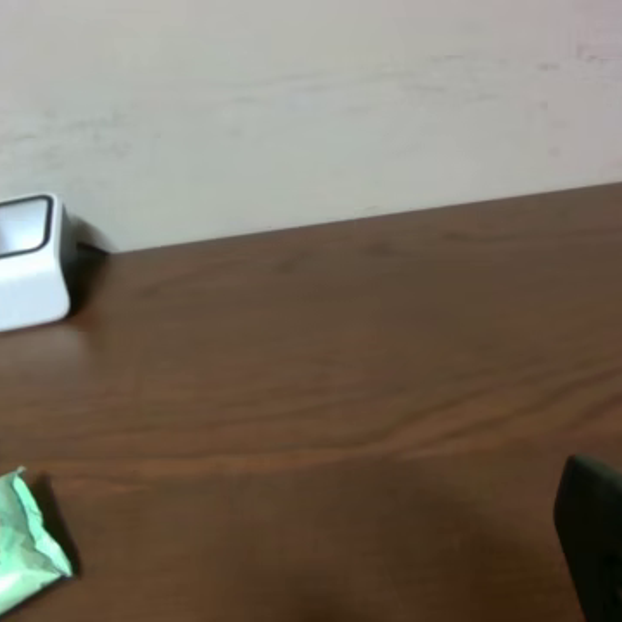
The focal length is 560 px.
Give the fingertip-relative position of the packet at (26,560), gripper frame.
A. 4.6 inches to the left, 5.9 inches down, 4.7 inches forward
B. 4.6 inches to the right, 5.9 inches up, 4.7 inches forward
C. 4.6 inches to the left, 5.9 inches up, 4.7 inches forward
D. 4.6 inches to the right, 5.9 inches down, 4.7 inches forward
A.
